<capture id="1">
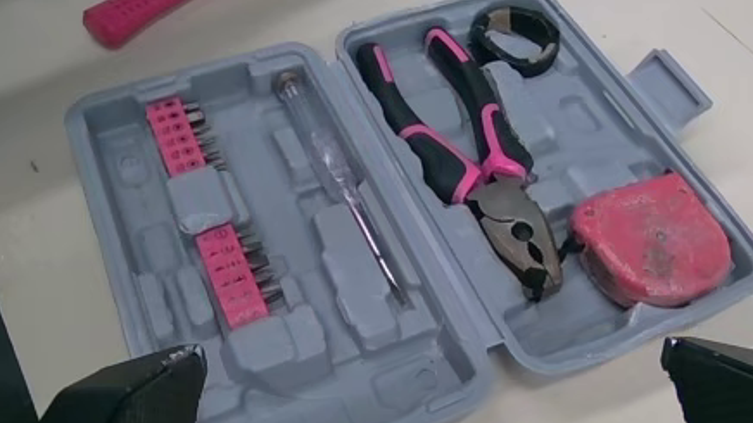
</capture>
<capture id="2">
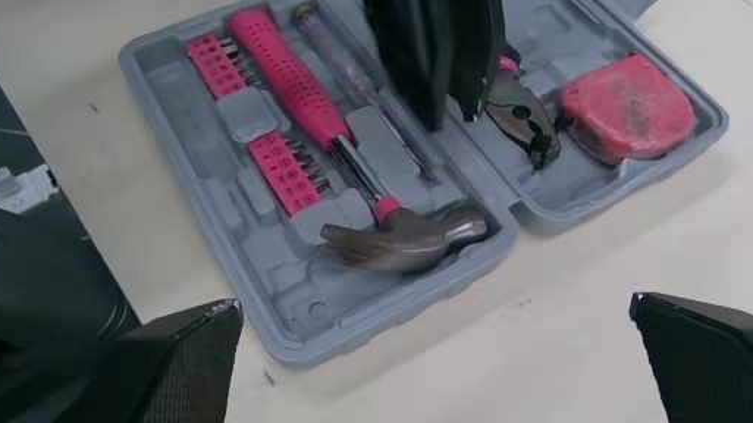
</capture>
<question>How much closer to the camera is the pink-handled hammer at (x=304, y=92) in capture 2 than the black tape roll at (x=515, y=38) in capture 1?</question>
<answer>6.5cm</answer>
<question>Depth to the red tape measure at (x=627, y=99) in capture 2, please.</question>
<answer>28.8cm</answer>
